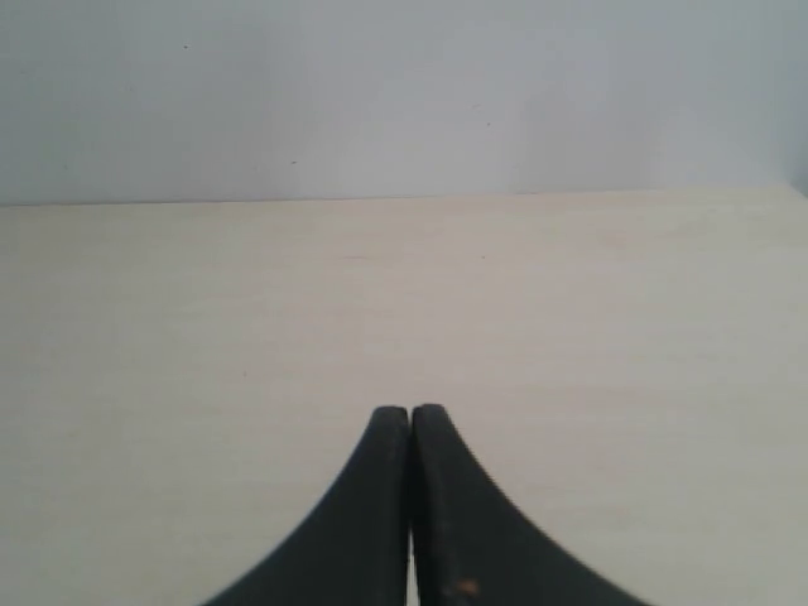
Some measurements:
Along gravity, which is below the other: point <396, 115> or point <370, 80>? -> Of point <396, 115> and point <370, 80>, point <396, 115> is lower.
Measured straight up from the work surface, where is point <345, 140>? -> Point <345, 140> is 6.6 cm above the work surface.
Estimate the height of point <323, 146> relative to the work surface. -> Point <323, 146> is 6.0 cm above the work surface.
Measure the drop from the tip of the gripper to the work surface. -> The tool tip's height over the work surface is 18.8 cm.
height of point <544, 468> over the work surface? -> Point <544, 468> is 0.0 cm above the work surface.
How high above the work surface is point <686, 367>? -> Relative to the work surface, the height of point <686, 367> is 0.0 cm.
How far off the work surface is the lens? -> The camera is 27.9 cm above the work surface.
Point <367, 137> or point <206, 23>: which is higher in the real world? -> The one that's higher is point <206, 23>.
